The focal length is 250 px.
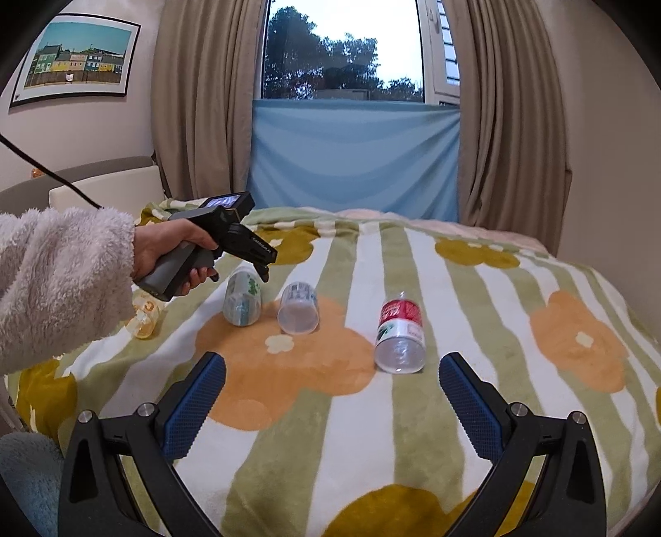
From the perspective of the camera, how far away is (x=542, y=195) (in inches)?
30.00

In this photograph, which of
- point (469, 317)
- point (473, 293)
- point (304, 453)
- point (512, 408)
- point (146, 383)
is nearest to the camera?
point (512, 408)

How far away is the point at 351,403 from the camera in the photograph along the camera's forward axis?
236 mm

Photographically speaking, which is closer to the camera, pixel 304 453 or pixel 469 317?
pixel 304 453

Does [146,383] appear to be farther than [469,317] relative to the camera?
No

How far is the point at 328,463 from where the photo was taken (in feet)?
0.574

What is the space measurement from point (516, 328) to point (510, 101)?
0.918 meters

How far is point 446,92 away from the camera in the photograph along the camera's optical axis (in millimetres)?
806

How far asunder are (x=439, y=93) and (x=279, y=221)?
899 millimetres

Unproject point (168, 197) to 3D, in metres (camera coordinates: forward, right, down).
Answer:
(0.969, -0.771, -0.389)

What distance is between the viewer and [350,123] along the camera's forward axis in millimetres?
905

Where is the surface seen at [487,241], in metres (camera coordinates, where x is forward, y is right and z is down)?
(0.655, 0.462, -0.116)

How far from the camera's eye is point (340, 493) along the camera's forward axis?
14.8cm

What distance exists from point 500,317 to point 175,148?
1.283 meters

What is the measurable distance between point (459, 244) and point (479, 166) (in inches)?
18.59

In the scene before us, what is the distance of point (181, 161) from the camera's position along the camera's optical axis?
909 mm

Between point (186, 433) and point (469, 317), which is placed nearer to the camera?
point (186, 433)

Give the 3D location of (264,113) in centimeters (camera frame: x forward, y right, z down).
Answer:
(89.8, -29.5, -71.8)

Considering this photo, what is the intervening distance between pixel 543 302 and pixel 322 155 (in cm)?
93.4

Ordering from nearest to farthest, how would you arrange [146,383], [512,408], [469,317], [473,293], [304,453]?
[512,408] → [304,453] → [146,383] → [469,317] → [473,293]

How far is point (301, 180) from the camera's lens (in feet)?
3.310

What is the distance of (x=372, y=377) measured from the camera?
268 millimetres

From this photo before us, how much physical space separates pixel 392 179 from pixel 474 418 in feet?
3.434
